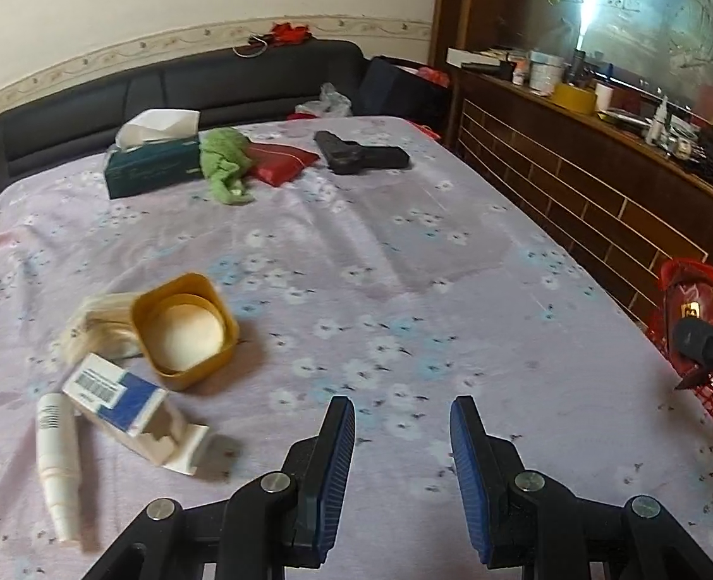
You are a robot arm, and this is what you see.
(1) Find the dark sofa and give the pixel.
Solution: (x=215, y=76)
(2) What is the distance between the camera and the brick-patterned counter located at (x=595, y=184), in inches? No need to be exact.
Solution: Its depth is about 27 inches.
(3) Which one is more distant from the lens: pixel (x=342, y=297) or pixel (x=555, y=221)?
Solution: I'd go with pixel (x=555, y=221).
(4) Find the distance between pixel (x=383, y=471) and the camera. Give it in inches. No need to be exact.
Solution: The depth is 8 inches.
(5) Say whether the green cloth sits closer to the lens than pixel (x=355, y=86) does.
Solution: yes
